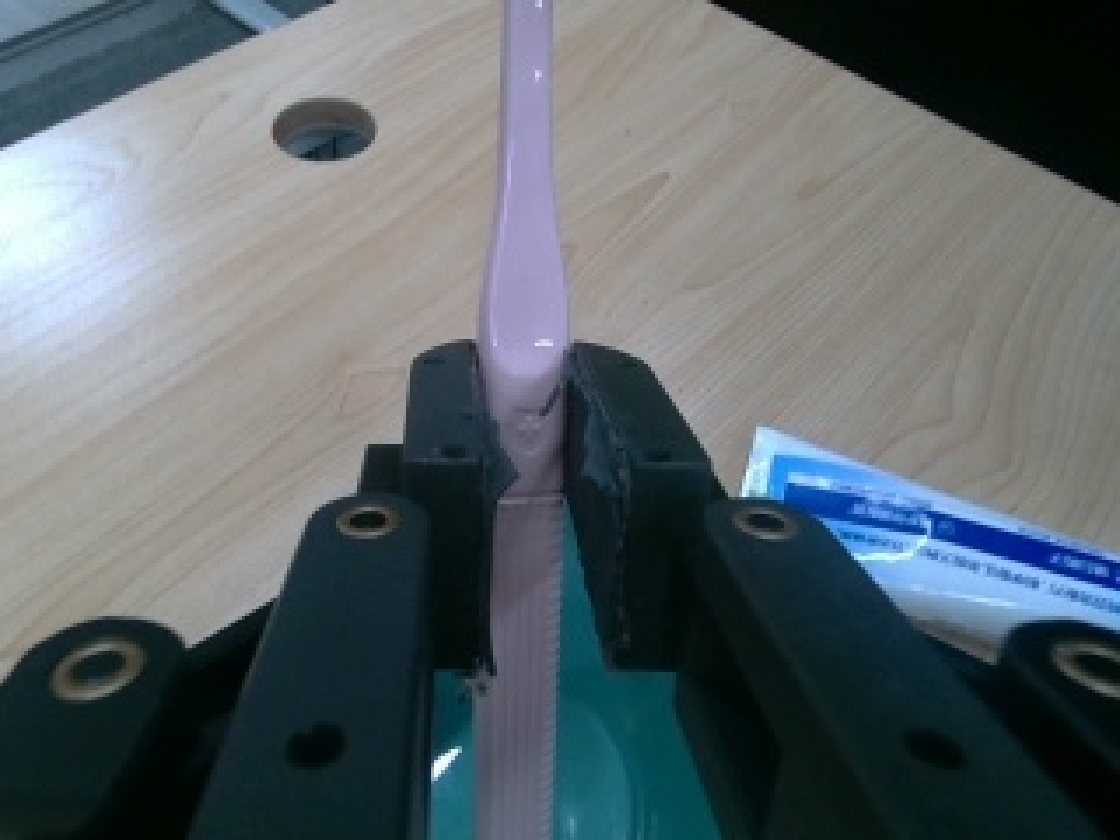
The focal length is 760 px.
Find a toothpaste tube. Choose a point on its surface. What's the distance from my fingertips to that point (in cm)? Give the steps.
Where the fingertips would meet: pixel (544, 433), depth ≈ 11.2 cm
Toothpaste tube: pixel (978, 572), depth ≈ 22.8 cm
Ahead = object depth - fingertip depth = 22.8 - 11.2 = 11.6 cm
Right of the fingertips ≈ 14.2 cm
Down from the fingertips ≈ 4.4 cm
Distance = sqrt(ahead^2 + right^2 + down^2) = sqrt(11.6^2 + 14.2^2 + 4.4^2) = 18.9 cm
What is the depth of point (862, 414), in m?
0.29
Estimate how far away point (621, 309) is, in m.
0.31
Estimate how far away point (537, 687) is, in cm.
10.1
